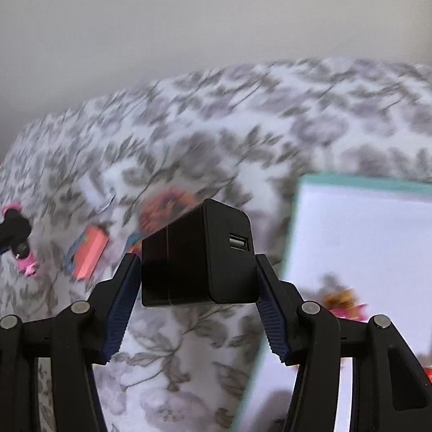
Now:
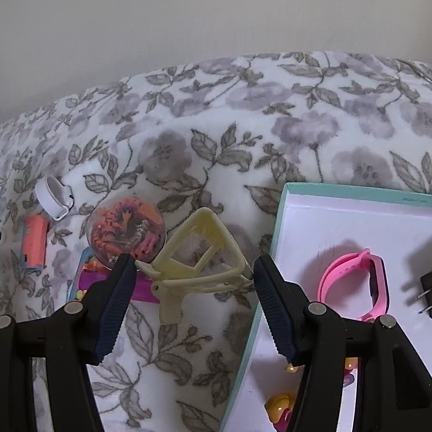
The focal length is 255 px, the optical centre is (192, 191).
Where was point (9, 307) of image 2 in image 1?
[50, 293]
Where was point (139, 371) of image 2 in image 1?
[181, 338]
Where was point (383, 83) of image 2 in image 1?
[386, 87]
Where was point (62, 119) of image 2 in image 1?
[93, 120]
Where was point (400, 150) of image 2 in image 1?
[400, 146]
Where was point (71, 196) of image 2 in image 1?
[111, 190]
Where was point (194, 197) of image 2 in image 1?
[226, 188]
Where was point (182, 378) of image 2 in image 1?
[218, 341]
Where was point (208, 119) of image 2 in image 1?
[234, 121]
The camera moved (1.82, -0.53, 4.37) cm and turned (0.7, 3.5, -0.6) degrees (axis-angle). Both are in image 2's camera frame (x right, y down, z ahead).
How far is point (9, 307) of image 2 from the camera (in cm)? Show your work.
Match in image 1: (50, 293)
Lens distortion: too large to triangulate
Depth by eye ≈ 25.2 cm
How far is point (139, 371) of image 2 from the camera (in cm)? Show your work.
Match in image 1: (181, 338)
Lens distortion: too large to triangulate
Depth by eye ≈ 17.3 cm
